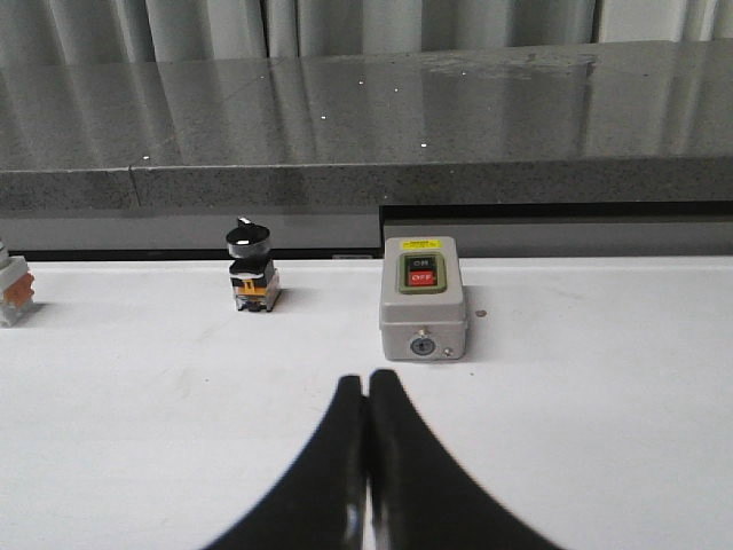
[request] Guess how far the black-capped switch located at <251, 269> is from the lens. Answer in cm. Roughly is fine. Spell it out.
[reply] Forty-four centimetres.
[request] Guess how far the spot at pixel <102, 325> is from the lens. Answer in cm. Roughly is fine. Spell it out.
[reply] Forty-six centimetres.
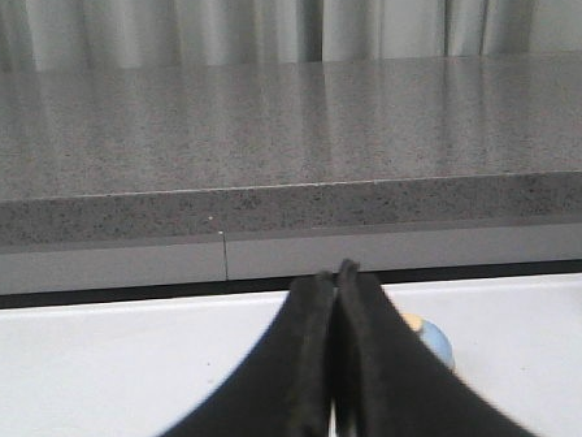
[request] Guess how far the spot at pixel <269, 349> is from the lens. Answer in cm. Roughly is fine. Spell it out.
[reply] Nine centimetres.
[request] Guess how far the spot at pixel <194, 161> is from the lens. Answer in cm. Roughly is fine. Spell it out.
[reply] Fifty-eight centimetres.
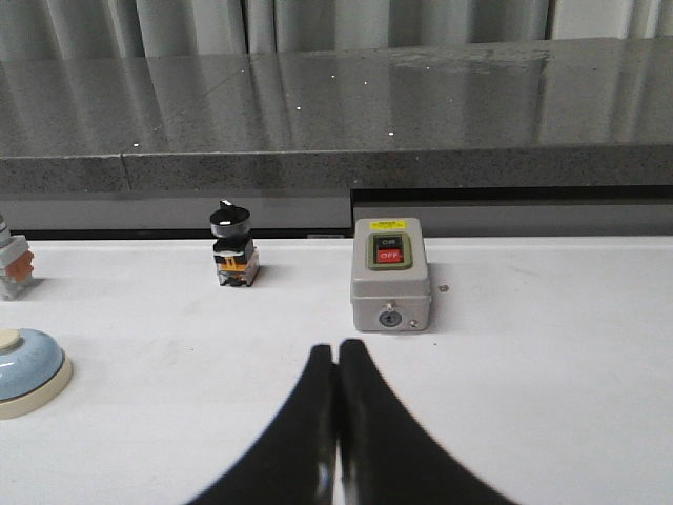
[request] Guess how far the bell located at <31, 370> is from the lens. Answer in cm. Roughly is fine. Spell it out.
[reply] Thirty-four centimetres.
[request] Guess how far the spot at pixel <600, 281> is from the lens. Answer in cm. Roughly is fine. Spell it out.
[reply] Forty-four centimetres.
